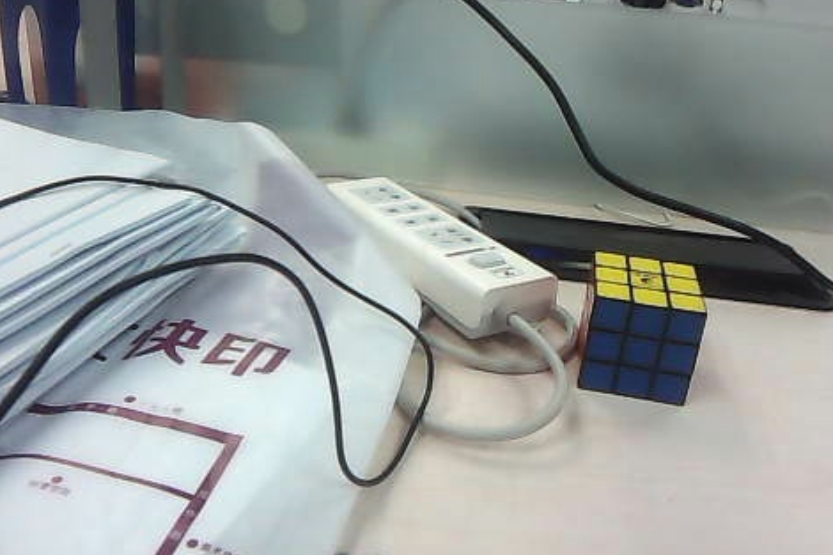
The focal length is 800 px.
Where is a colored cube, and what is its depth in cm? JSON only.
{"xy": [644, 328], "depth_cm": 41.7}
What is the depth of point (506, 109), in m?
0.66
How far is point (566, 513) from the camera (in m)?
0.35
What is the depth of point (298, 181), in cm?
48.5
